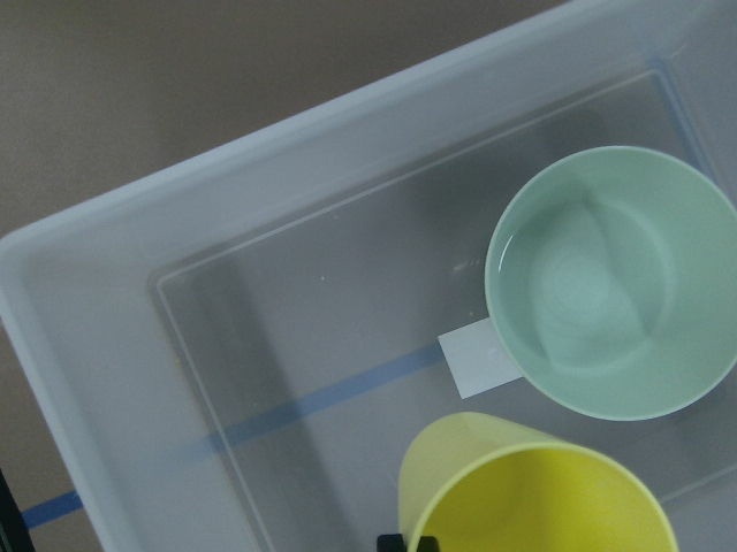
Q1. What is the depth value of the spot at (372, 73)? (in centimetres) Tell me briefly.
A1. The camera is 27.7 cm from the spot at (372, 73).

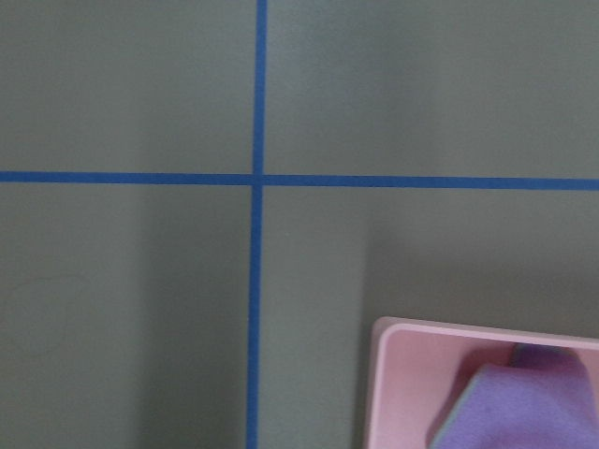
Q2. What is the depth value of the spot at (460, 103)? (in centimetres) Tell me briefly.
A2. The camera is 39.2 cm from the spot at (460, 103).

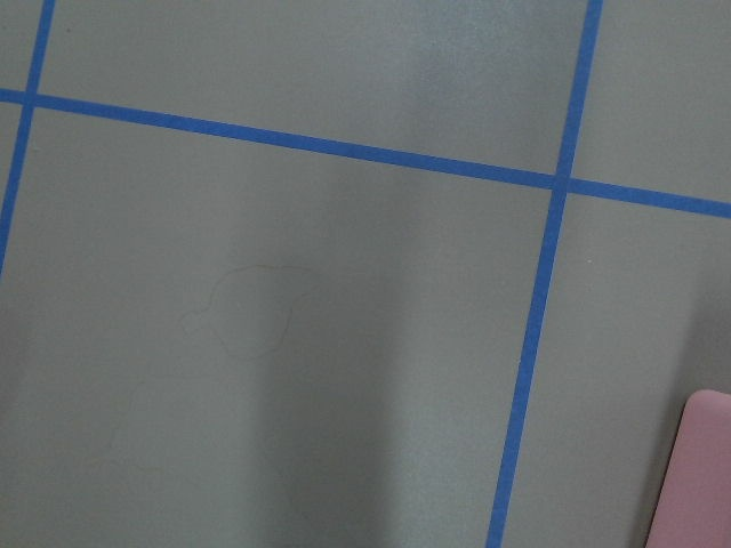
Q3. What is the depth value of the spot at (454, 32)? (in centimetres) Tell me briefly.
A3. The camera is 36.8 cm from the spot at (454, 32).

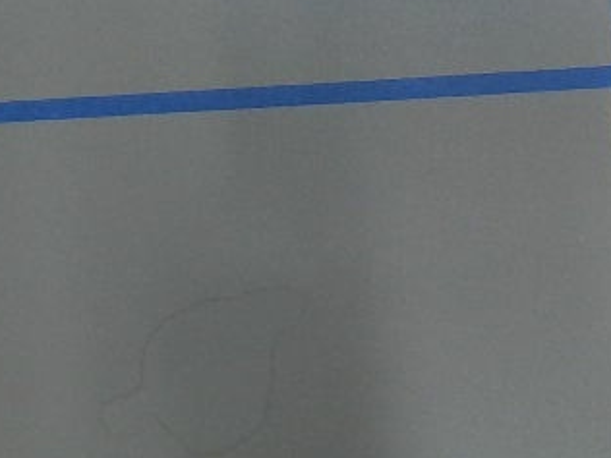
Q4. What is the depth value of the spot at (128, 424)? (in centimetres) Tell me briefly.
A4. The camera is 41.8 cm from the spot at (128, 424).

